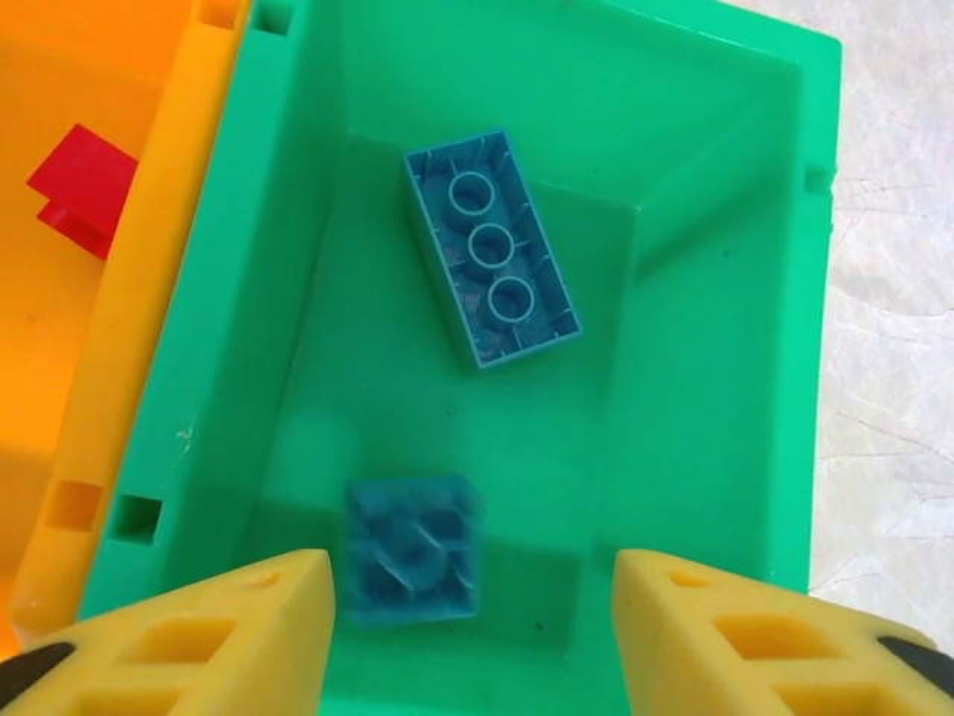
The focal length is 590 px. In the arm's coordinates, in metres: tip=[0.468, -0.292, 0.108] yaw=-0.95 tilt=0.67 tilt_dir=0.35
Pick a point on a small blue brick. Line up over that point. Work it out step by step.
Small blue brick: at (413, 548)
Going straight down, the gripper lands at: (425, 541)
Error right in the image ≈ -0.003 m
Error up in the image ≈ -0.002 m
Image right, in the arm's axes = (cos(yaw), sin(yaw)) = (cos(-0.95), sin(-0.95)) = (0.582, -0.813)
Image up, in the arm's axes = (-sin(yaw), cos(yaw)) = (0.813, 0.582)
Move = error right * image right + error up * image up = -0.003 * (0.582, -0.813) + (-0.002) * (0.813, 0.582) = (-0.003, 0.001) m
New position = tip + move = (0.468, -0.292) + (-0.003, 0.001) = (0.465, -0.291) m
Length of the move = sqrt((-0.003)^2 + 0.001^2) = 0.003 m
Already lined up (within 0.02 m)? 0.003 < 0.02, so yes
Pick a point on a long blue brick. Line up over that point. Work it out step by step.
Long blue brick: at (492, 246)
Going straight down, the gripper lands at: (425, 541)
Error right in the image ≈ 0.019 m
Error up in the image ≈ 0.080 m
Image right, in the arm's axes = (cos(yaw), sin(yaw)) = (cos(-0.95), sin(-0.95)) = (0.582, -0.813)
Image up, in the arm's axes = (-sin(yaw), cos(yaw)) = (0.813, 0.582)
Move = error right * image right + error up * image up = 0.019 * (0.582, -0.813) + 0.080 * (0.813, 0.582) = (0.076, 0.031) m
New position = tip + move = (0.468, -0.292) + (0.076, 0.031) = (0.544, -0.261) m
Length of the move = sqrt(0.076^2 + 0.031^2) = 0.082 m
Already lined up (within 0.02 m)? 0.082 >= 0.02, so no
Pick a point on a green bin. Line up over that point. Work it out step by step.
Green bin: at (701, 373)
Going straight down, the gripper lands at: (425, 541)
Error right in the image ≈ 0.062 m
Error up in the image ≈ 0.040 m
Image right, in the arm's axes = (cos(yaw), sin(yaw)) = (cos(-0.95), sin(-0.95)) = (0.582, -0.813)
Image up, in the arm's axes = (-sin(yaw), cos(yaw)) = (0.813, 0.582)
Move = error right * image right + error up * image up = 0.062 * (0.582, -0.813) + 0.040 * (0.813, 0.582) = (0.069, -0.027) m
New position = tip + move = (0.468, -0.292) + (0.069, -0.027) = (0.537, -0.319) m
Length of the move = sqrt(0.069^2 + (-0.027)^2) = 0.074 m
Already lined up (within 0.02 m)? 0.074 >= 0.02, so no
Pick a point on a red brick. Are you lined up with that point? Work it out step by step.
Red brick: at (82, 188)
Going straight down, the gripper lands at: (425, 541)
Error right in the image ≈ -0.084 m
Error up in the image ≈ 0.084 m
Image right, in the arm's axes = (cos(yaw), sin(yaw)) = (cos(-0.95), sin(-0.95)) = (0.582, -0.813)
Image up, in the arm's axes = (-sin(yaw), cos(yaw)) = (0.813, 0.582)
Move = error right * image right + error up * image up = -0.084 * (0.582, -0.813) + 0.084 * (0.813, 0.582) = (0.019, 0.117) m
New position = tip + move = (0.468, -0.292) + (0.019, 0.117) = (0.487, -0.175) m
Length of the move = sqrt(0.019^2 + 0.117^2) = 0.119 m
Lined up (within 0.02 m)? 0.119 >= 0.02, so no
